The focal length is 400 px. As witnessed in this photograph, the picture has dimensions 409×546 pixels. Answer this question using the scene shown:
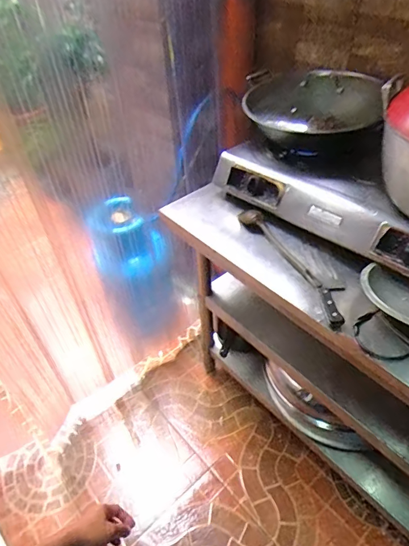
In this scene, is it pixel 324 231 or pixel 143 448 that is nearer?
pixel 324 231

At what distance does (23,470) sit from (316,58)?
5.270 feet

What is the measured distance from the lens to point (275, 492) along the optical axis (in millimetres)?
1256

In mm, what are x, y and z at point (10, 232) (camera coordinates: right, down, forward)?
(-491, -103, 1005)

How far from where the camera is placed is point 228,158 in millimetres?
1060

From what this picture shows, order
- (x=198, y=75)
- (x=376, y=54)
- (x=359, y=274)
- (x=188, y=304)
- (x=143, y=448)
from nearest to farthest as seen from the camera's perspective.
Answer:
1. (x=359, y=274)
2. (x=376, y=54)
3. (x=198, y=75)
4. (x=143, y=448)
5. (x=188, y=304)

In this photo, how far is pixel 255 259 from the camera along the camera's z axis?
0.95 metres

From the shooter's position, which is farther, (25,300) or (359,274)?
(25,300)

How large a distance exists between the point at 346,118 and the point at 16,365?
1121 millimetres

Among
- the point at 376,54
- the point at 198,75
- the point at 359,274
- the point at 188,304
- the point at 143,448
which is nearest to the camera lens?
the point at 359,274

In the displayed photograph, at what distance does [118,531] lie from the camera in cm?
59.6

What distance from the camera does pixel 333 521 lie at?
1.19 meters

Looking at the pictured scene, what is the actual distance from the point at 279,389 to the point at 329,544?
0.45m

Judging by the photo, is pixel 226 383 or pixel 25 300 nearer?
pixel 25 300

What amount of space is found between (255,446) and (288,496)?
17.8 centimetres

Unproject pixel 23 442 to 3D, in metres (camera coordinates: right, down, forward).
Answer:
(-0.618, 0.576, 1.352)

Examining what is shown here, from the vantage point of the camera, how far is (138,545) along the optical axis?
1.18 meters

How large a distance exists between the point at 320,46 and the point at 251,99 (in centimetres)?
31.2

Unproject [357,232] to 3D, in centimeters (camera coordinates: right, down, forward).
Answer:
(32.5, -8.5, 84.2)

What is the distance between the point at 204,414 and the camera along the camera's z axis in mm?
1457

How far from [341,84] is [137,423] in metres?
1.25

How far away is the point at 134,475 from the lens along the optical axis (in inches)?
52.16

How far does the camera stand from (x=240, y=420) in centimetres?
142.8
